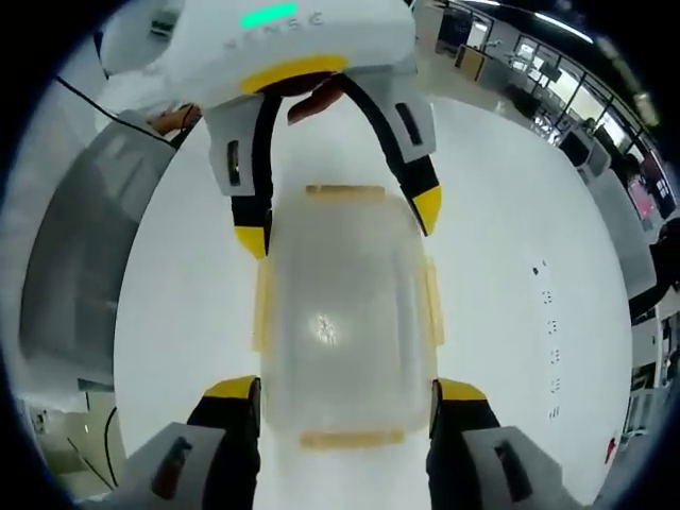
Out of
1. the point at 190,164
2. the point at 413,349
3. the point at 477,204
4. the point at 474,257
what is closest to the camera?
the point at 413,349

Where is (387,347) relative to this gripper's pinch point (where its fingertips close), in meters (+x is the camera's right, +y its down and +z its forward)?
(0.024, 0.004, 0.036)

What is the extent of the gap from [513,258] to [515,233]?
48mm

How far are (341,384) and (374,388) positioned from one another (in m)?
0.025

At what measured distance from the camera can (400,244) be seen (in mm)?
197

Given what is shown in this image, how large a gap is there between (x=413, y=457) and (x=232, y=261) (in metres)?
0.276

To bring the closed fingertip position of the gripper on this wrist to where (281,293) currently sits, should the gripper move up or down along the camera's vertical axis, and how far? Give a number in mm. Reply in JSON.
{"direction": "up", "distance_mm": 37}

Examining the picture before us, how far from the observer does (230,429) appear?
5.6 cm

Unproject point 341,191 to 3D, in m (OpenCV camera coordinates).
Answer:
(0.000, -0.077, 0.206)

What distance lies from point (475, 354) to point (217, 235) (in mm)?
316

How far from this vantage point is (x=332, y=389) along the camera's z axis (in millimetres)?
152

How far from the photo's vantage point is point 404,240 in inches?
7.84

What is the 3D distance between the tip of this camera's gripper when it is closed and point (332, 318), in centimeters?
5.2

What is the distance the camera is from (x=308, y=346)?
0.537 ft

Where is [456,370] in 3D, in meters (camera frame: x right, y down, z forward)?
(0.112, 0.097, 0.184)

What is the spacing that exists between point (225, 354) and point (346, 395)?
0.401 feet

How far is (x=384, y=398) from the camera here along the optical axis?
149 mm

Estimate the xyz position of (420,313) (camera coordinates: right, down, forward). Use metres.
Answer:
(0.065, 0.035, 0.175)

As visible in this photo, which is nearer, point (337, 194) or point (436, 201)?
point (436, 201)

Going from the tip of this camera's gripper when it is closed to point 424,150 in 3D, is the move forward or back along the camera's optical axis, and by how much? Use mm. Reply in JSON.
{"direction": "back", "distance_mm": 22}

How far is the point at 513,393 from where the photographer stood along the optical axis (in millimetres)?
169

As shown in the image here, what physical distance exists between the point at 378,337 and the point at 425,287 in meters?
0.061

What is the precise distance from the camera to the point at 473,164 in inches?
11.71

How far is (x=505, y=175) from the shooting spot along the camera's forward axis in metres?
0.296

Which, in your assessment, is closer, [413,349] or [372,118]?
[372,118]

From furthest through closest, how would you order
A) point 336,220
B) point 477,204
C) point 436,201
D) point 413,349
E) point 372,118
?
point 477,204 > point 336,220 > point 413,349 > point 436,201 > point 372,118

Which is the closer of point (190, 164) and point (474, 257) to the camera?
point (474, 257)
